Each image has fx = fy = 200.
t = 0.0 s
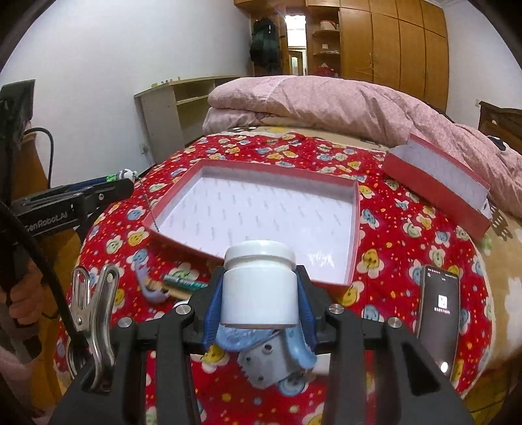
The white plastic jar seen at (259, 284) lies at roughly 91 mm from the camera.
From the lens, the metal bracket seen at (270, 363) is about 158 mm away.
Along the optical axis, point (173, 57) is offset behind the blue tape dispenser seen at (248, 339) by 1069 mm.
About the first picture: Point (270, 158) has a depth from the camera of 434 mm.
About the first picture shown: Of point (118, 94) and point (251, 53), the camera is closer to point (118, 94).
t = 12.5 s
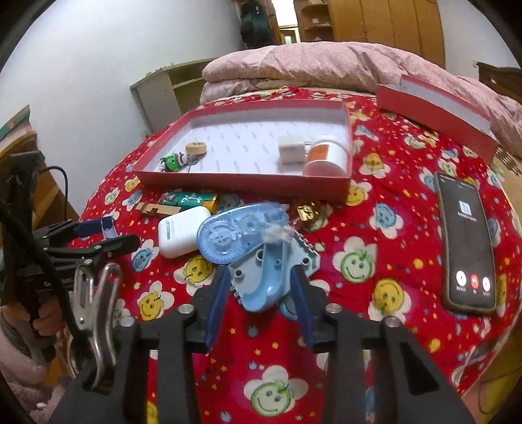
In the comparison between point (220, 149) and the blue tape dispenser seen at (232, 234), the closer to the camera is the blue tape dispenser seen at (232, 234).
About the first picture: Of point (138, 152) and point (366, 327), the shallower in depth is point (366, 327).
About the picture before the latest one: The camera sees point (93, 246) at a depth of 270 mm.
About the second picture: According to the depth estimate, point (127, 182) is 284 mm from the camera.
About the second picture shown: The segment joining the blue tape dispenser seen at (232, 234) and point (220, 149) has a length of 159 mm.
